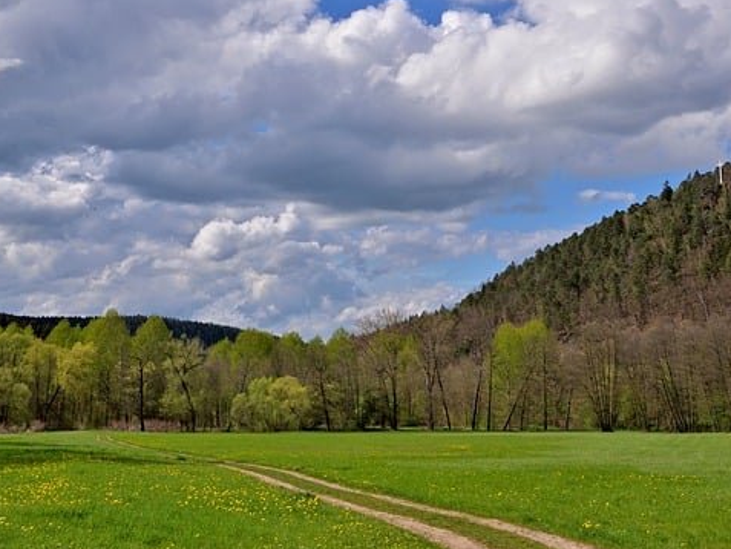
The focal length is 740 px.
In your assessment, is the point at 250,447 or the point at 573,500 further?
the point at 250,447

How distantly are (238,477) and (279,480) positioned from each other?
7.16ft

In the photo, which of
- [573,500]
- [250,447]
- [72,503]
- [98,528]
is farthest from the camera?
[250,447]

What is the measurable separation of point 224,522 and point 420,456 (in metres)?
38.9

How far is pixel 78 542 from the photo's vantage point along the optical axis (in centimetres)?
1806

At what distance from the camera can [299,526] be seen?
21.4 metres

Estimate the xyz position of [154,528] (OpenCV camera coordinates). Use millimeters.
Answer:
(-5658, 6820, 20273)

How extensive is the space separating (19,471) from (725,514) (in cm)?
3203

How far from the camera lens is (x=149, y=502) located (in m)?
25.3

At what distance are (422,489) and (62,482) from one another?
15.1 metres

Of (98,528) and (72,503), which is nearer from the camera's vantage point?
(98,528)

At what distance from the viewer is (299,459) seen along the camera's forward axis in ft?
175

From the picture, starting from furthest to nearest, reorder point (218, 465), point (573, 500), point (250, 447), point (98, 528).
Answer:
point (250, 447)
point (218, 465)
point (573, 500)
point (98, 528)

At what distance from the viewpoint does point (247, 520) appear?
21933mm

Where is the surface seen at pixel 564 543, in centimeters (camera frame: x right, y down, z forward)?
(560, 756, 2046)

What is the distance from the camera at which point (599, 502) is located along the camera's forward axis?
93.3 feet

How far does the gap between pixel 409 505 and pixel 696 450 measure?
136 feet

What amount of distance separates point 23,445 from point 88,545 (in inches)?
2021

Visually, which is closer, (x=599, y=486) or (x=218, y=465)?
(x=599, y=486)

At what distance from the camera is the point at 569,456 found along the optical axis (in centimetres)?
5598

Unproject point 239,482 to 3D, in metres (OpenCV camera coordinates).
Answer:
(-5.72, 9.52, 34.28)

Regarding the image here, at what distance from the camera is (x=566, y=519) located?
79.2 feet

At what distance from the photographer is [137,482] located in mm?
32236
